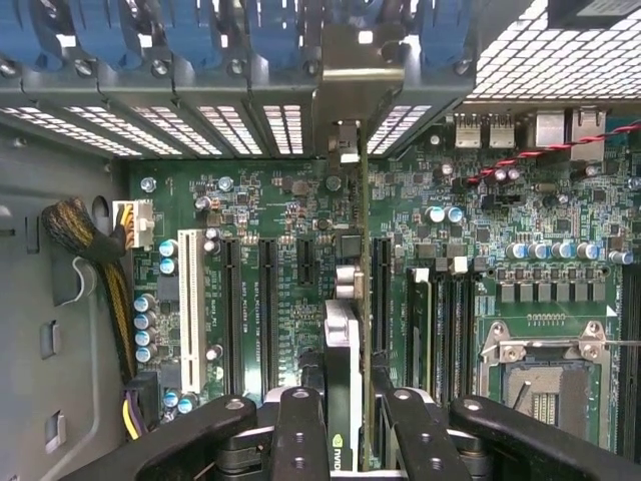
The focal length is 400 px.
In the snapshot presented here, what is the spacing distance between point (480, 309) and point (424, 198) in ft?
0.23

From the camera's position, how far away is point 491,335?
22.2 cm

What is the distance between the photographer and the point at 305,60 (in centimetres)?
10.6

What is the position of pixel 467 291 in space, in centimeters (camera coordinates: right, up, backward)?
(8.1, -2.5, -21.6)

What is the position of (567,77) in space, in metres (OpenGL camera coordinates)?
(0.099, 0.067, -0.155)

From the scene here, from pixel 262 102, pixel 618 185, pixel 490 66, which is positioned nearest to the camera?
pixel 262 102

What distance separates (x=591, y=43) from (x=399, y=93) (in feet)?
0.23

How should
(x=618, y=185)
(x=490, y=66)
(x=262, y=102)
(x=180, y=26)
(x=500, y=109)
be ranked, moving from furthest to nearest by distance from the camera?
(x=618, y=185) > (x=500, y=109) > (x=490, y=66) > (x=262, y=102) > (x=180, y=26)

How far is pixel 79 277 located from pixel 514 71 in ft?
0.65

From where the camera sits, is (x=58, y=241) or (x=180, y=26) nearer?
(x=180, y=26)

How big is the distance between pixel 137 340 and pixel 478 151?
0.21 meters

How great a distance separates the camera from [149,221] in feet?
0.67

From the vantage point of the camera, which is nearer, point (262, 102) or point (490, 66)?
point (262, 102)

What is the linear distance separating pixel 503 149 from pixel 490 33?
0.11 meters

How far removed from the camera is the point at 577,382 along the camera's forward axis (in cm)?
22.4

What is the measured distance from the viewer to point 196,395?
21.8 cm

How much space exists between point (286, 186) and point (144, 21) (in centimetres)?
12.2

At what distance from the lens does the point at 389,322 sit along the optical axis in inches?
8.58

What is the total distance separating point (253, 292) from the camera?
218 millimetres

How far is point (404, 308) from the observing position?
221 millimetres

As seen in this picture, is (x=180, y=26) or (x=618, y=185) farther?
(x=618, y=185)

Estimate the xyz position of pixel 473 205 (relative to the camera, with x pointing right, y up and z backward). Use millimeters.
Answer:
(86, 22, -219)

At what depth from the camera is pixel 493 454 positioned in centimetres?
9.7
